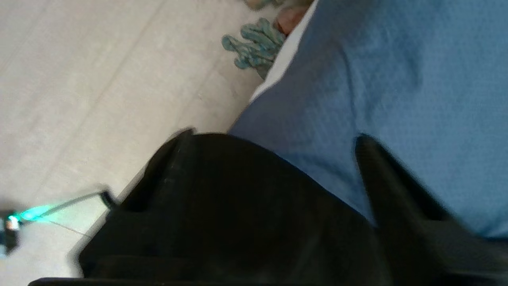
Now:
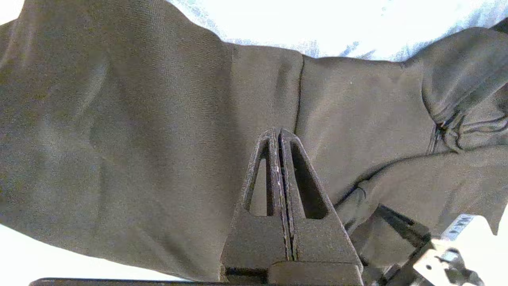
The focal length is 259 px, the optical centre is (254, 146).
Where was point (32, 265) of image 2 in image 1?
out of view
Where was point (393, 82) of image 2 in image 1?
out of view
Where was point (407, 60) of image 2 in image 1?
out of view
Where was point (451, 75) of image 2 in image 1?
out of view
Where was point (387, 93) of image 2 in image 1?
out of view
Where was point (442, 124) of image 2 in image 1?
out of view
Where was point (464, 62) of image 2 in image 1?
out of view
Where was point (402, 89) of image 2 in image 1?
out of view
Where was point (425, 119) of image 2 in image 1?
out of view
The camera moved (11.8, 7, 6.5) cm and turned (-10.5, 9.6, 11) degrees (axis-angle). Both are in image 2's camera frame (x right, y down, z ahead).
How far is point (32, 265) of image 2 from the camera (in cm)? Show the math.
Match in image 1: out of view, so can't triangulate
Depth by eye ≈ 17.9 cm
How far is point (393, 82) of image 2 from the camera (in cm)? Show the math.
Match in image 1: out of view, so can't triangulate
Depth by eye ≈ 28.1 cm
